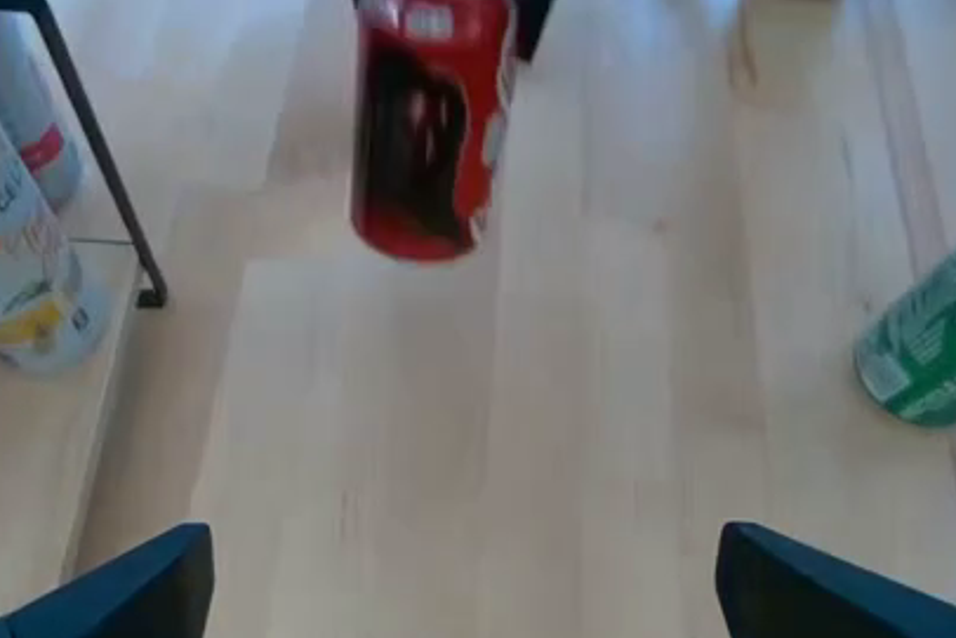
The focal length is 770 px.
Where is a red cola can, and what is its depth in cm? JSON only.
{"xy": [434, 34], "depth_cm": 27.3}
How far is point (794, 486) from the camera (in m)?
0.376
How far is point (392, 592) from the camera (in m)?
0.353
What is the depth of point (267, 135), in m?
0.464
